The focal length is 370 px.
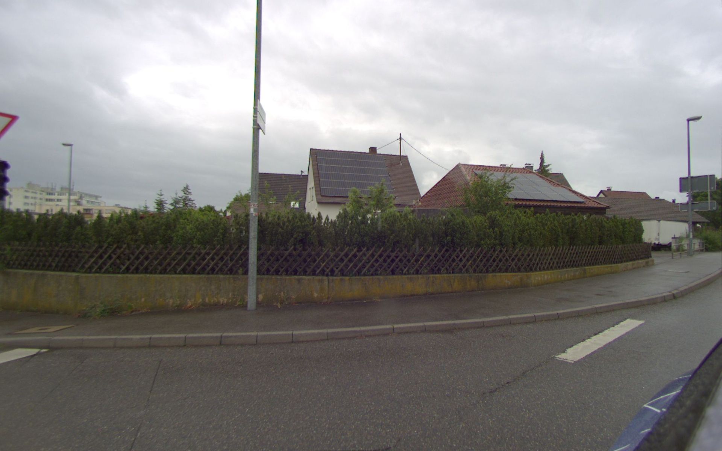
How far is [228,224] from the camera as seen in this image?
8069 mm

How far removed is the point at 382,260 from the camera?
27.0 ft

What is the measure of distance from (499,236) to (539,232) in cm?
160

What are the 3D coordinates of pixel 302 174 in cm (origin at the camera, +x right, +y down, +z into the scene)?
(-771, -656, 5420)

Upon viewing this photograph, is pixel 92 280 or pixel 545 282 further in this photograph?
pixel 545 282

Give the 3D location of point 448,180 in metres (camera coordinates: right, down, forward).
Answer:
(5.45, -2.31, 22.12)

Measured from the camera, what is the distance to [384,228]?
7.94 m

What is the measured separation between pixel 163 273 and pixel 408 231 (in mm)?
5171

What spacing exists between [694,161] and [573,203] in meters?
10.1

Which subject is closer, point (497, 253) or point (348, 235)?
point (348, 235)

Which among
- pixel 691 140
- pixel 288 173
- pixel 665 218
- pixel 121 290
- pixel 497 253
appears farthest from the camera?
pixel 288 173

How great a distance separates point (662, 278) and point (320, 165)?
25.4m

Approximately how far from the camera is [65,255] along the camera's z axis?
795cm

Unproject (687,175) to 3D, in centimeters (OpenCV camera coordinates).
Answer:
(1977, -262, 2226)

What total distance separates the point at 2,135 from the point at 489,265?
36.0 feet

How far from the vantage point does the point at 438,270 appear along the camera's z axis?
840 cm

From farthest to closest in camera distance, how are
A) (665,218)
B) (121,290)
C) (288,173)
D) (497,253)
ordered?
(288,173) → (665,218) → (497,253) → (121,290)

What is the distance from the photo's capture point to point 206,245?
761cm

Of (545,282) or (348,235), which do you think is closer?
(348,235)

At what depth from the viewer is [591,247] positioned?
11.4m

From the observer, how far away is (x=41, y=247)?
310 inches

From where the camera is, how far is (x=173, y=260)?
25.3ft

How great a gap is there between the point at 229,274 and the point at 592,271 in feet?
32.2
